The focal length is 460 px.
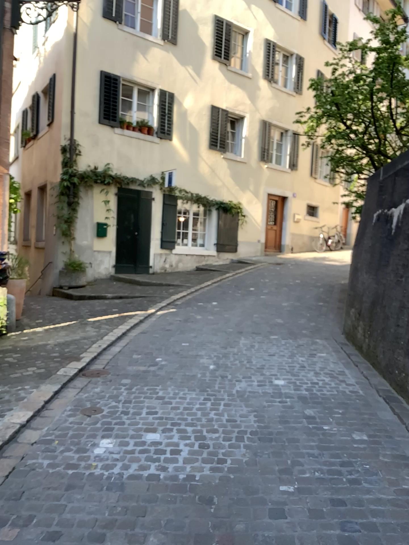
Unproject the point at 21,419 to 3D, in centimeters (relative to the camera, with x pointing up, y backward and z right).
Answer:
(-103, -318, -128)

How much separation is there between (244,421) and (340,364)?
1841 millimetres

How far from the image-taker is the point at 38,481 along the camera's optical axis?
250 centimetres

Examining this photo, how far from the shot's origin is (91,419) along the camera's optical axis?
330cm

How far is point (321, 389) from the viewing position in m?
4.00

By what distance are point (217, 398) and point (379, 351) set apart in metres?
1.86

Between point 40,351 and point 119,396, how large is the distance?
1.55m

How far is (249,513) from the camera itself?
225cm

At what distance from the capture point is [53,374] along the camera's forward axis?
422 centimetres

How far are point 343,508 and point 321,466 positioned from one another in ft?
1.32

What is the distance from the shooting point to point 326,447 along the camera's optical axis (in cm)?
294

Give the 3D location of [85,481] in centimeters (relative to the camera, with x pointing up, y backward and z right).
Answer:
(-115, -250, -66)

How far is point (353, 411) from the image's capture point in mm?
3541

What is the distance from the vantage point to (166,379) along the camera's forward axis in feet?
13.9

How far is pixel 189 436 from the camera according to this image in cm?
305

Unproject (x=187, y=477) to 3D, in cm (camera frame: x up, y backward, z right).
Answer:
(-115, -256, -10)
